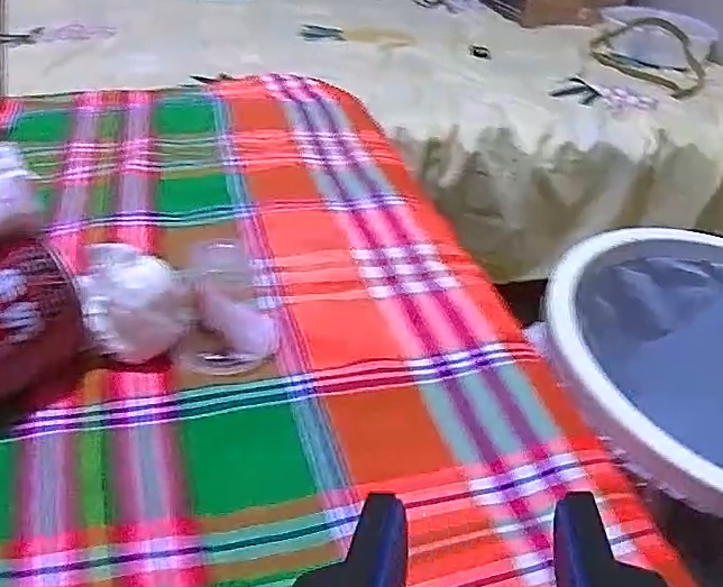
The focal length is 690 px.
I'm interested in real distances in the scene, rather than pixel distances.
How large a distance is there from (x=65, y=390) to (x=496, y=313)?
189 millimetres

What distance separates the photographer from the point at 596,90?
85.8 cm

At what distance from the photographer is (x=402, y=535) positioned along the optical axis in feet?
0.364

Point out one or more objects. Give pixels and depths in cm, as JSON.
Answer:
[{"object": "plaid desk", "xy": [225, 557], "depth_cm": 19.8}]

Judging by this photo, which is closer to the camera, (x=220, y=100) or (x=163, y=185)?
(x=163, y=185)

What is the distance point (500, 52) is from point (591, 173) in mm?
342

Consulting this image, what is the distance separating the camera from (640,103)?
2.918 ft

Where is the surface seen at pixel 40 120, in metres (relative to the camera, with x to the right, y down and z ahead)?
(-0.233, -0.123, 0.449)

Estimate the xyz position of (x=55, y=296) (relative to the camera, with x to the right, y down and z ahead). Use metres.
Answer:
(-0.112, 0.000, 0.234)

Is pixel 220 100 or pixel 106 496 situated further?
pixel 220 100

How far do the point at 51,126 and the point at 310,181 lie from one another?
20.0cm

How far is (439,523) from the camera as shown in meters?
0.215

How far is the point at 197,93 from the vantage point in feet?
1.655

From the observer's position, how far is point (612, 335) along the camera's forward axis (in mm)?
413

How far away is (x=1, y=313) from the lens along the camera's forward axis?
0.716 feet

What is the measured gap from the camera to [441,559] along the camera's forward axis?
204 millimetres

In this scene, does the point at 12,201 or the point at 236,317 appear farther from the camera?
the point at 236,317

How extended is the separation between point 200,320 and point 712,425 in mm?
336
